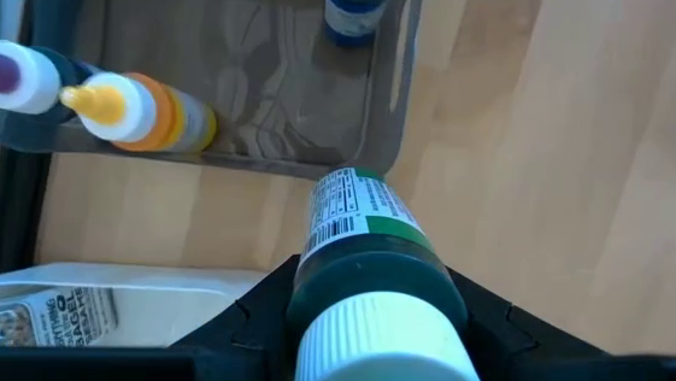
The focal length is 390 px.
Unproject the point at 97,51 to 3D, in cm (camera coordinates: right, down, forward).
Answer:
(-15.7, -9.1, 24.9)

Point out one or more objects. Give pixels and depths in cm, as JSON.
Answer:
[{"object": "green bottle", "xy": [374, 299], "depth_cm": 6.2}, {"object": "yellow-tipped bottle", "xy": [139, 110], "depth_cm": 15.6}, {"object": "blue-capped bottle", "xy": [356, 5], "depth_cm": 18.4}]

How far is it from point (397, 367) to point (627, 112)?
295 mm

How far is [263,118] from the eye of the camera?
0.258m

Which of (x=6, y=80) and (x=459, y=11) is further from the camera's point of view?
(x=459, y=11)

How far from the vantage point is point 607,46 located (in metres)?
0.264

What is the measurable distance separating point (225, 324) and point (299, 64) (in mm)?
219

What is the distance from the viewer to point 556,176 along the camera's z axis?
10.59 inches

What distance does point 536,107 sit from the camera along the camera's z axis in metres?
0.265

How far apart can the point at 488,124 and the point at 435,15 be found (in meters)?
0.079

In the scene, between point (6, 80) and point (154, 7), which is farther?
point (154, 7)

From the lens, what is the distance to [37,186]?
0.809ft

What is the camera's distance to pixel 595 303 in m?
0.276

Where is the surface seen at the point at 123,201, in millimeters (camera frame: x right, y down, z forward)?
(-146, 8, 257)

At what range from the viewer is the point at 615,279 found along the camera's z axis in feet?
0.905

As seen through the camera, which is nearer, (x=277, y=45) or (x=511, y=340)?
(x=511, y=340)

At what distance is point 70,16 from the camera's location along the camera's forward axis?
24.0cm

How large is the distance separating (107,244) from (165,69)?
0.125 meters
